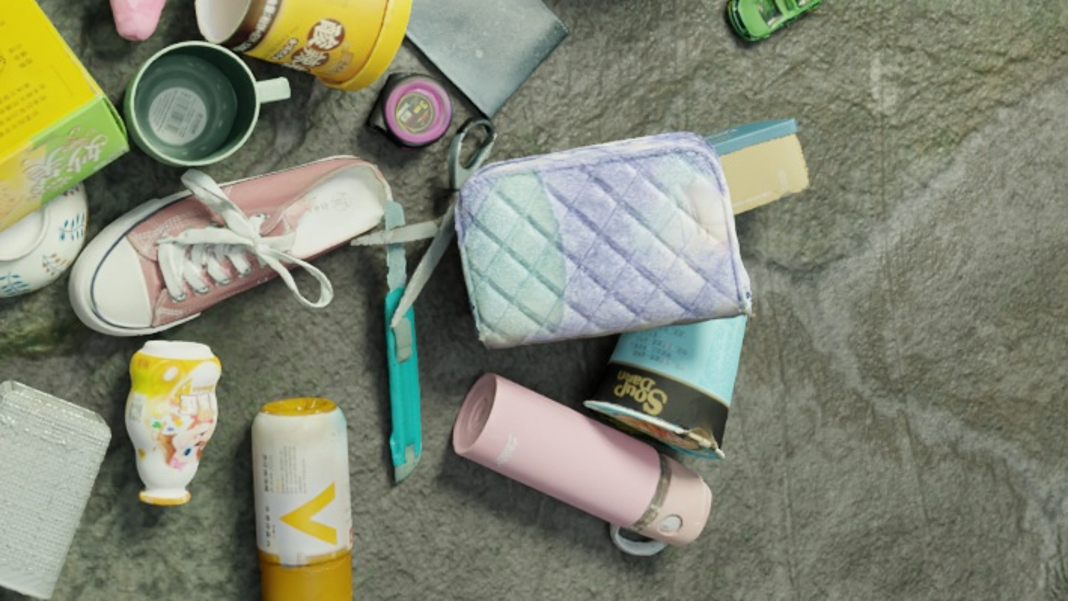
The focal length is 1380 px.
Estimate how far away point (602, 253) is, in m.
0.933
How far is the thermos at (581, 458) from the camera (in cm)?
104.6
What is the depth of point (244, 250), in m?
0.922
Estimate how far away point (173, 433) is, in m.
0.929
